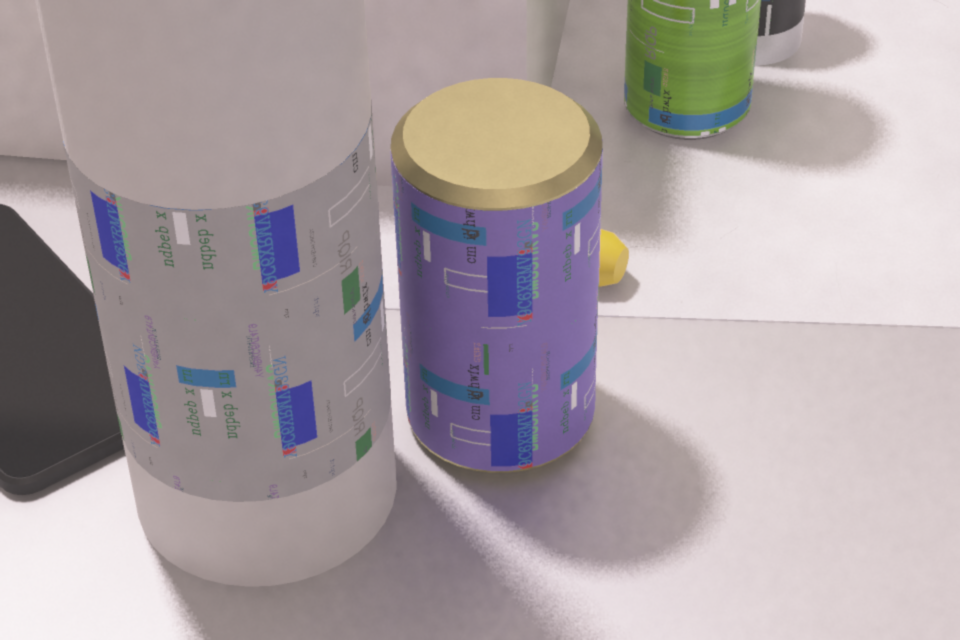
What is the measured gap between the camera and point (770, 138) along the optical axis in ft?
2.625

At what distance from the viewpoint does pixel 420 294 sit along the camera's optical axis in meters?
0.619

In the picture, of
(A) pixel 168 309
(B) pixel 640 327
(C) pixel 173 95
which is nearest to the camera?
(C) pixel 173 95

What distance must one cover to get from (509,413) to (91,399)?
0.152 m

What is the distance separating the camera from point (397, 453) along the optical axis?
2.200 ft

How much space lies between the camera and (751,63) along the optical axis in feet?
2.583

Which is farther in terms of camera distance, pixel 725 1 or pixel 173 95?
pixel 725 1

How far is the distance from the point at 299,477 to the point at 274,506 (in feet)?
0.044

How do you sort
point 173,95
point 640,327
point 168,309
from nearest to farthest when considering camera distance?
point 173,95 < point 168,309 < point 640,327

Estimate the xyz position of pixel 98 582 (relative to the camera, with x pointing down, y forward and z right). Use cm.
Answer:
(8.5, 62.9, -12.3)

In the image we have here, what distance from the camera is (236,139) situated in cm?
51.0

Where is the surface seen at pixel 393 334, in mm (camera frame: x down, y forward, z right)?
(5, 716, -32)

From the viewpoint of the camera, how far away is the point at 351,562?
0.634m

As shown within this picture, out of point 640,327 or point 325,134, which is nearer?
point 325,134

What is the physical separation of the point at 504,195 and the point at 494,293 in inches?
1.44

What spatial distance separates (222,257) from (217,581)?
139mm

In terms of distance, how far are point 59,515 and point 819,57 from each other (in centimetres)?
38.9

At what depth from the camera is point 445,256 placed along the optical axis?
0.599 m

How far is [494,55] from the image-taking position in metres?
0.731

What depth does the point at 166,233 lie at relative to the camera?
0.531 metres

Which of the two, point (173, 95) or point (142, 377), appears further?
point (142, 377)

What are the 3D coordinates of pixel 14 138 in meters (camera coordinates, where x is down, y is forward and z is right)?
(-0.074, 0.794, -0.190)

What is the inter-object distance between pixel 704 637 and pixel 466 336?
12.0 cm
